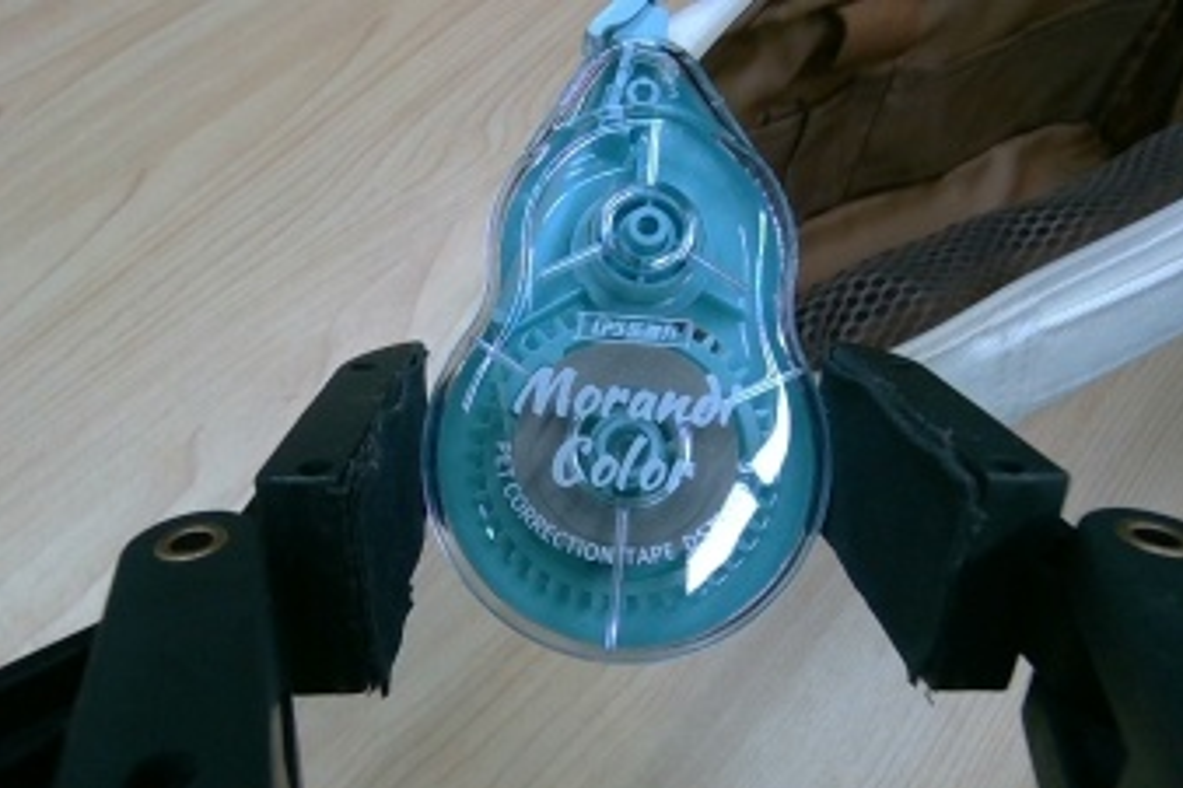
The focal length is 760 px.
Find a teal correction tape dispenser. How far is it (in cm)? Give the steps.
Pixel: (628, 439)
Endpoints: (561, 649), (738, 129)
Apparent size = sqrt((738 - 561)**2 + (649 - 129)**2) = 549 px
Real size ~ 7.0 cm
Depth = focal length * real size / apparent size = 760 * 7.0 / 549 = 9.7 cm
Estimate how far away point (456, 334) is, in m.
0.246
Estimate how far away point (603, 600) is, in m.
0.091
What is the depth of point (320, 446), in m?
0.080
